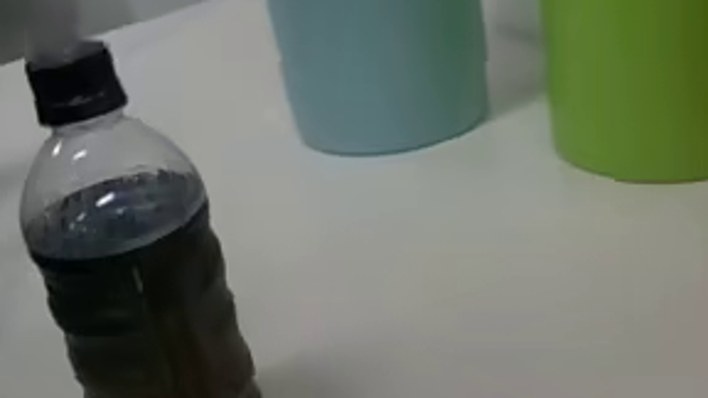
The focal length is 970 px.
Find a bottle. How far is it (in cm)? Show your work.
Pixel: (143, 310)
Endpoints: (48, 301), (221, 244)
Apparent size = sqrt((221 - 48)**2 + (301 - 244)**2) = 182 px
Actual size ~ 6.6 cm
Depth = focal length * actual size / apparent size = 970 * 6.6 / 182 = 35.2 cm
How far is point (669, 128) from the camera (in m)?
0.571
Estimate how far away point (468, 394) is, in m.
0.433
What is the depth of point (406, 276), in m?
0.531
